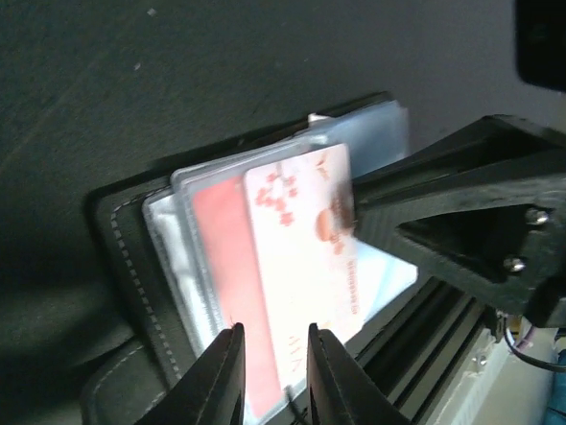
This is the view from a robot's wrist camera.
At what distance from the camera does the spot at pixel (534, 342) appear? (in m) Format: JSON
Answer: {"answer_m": 0.537}
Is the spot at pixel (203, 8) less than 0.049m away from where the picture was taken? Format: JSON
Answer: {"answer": false}
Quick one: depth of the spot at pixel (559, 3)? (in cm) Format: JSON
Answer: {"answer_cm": 13.7}
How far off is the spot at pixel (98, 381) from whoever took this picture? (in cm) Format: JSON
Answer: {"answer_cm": 9.8}
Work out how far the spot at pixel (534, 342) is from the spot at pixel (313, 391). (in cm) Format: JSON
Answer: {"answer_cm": 59.9}
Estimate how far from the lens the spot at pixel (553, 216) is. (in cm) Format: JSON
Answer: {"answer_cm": 13.4}
